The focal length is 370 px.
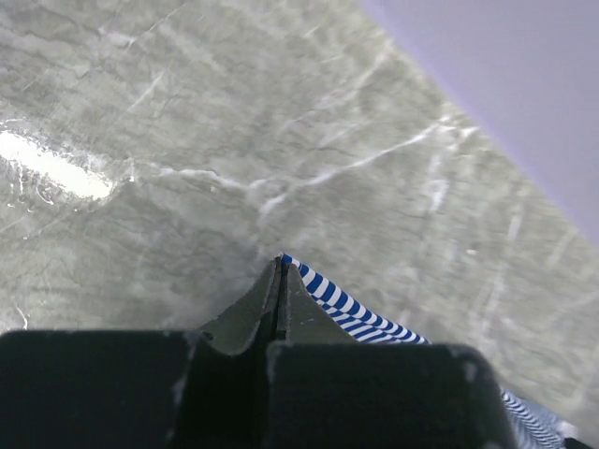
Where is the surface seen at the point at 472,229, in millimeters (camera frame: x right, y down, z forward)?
(150, 2, 314)

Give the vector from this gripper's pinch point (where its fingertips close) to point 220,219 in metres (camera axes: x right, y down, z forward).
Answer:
(-0.041, -0.022, 0.071)

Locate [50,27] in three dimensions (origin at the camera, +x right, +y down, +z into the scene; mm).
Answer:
(-123, -99, 179)

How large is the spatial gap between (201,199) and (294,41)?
0.390 feet

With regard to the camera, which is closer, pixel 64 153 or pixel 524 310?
pixel 64 153

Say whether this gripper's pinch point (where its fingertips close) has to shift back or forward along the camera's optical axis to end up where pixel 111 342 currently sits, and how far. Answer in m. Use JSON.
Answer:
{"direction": "back", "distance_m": 0.116}

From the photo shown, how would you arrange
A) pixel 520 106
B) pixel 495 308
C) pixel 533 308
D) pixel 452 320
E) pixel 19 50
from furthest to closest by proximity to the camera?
pixel 533 308 > pixel 495 308 > pixel 452 320 > pixel 520 106 > pixel 19 50

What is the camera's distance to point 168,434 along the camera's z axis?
0.105ft

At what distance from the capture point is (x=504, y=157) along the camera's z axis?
0.33 meters

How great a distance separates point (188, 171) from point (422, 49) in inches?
7.64

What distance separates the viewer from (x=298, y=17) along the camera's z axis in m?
0.24

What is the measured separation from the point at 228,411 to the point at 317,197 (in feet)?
0.66

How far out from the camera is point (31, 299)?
18.1 centimetres

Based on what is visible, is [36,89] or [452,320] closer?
[36,89]

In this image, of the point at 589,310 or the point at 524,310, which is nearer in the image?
the point at 524,310

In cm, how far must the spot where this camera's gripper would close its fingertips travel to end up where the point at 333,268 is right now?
11.1

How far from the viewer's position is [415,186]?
0.932ft

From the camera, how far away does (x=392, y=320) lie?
0.920ft

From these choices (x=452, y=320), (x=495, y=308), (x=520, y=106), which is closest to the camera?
(x=520, y=106)

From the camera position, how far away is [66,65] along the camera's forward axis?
0.601 feet

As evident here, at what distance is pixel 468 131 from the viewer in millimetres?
306

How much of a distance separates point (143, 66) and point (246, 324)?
0.571ft

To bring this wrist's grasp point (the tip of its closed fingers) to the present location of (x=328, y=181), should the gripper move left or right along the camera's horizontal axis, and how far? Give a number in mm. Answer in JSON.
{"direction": "right", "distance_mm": 26}

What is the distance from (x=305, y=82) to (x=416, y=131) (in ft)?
0.32

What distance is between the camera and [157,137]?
0.20 metres

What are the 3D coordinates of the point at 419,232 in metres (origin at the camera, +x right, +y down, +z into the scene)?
(0.096, 0.004, 0.289)

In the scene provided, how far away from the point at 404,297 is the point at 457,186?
4.08 inches
